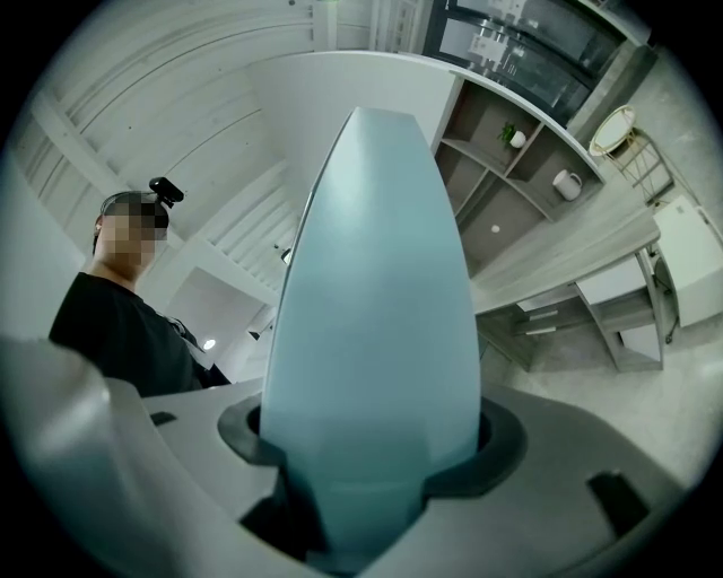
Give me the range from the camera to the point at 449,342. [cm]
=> Roughly 6.7 centimetres.
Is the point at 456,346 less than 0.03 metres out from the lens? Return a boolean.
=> false
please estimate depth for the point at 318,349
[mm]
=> About 64 millimetres.
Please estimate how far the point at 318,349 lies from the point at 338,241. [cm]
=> Somewhere around 5.0 centimetres.
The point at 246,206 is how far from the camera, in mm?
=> Its depth is about 1678 millimetres.
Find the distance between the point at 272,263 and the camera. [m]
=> That's 2.752 metres.
